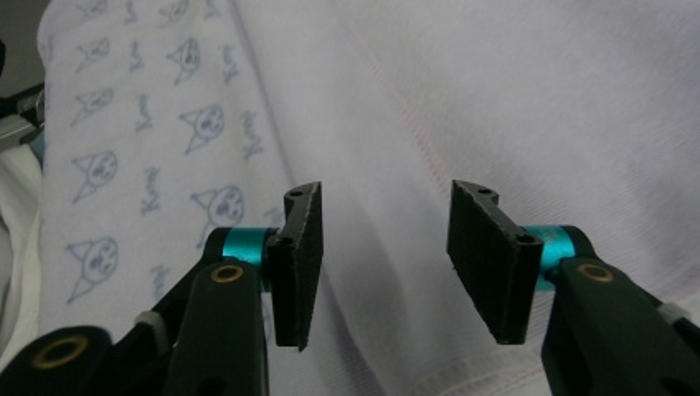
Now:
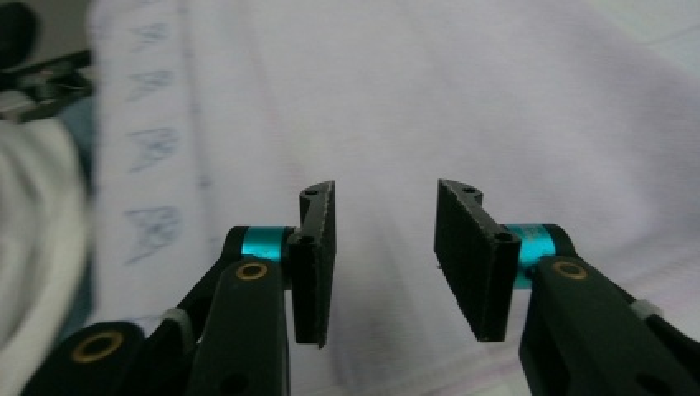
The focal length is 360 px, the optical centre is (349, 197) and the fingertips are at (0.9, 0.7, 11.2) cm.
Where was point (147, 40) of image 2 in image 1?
[91, 58]
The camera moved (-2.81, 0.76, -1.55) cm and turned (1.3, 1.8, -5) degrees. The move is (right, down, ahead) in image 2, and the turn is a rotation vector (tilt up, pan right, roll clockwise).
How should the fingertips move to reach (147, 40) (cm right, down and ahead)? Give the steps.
Match in image 1: (91, 58)
Lens distortion: small
Without the rotation = (91, 58) rotated by (-1.3, -1.8, 5) degrees = (89, 42)
Shift in x = 89 - 147 = -58 px
Pixels from centre = 89 - 349 = -260 px
Depth = (focal length · move right - pixels from centre · move ahead) / shift = (360 · (-2.81) - (-260) · (-1.55)) / (-58) = (-1011.6 - 403) / (-58) = -1414.6 / (-58) = 24.4 cm
Right of the camera ≈ -13.9 cm
Down from the camera ≈ -10.7 cm
From the fingertips = (right, down, depth) - fingertips = (-13.9, -10.7, 24.4) - (0.9, 0.7, 11.2) = (-14.8, -11.4, 13.2) cm
Between the fingers? no
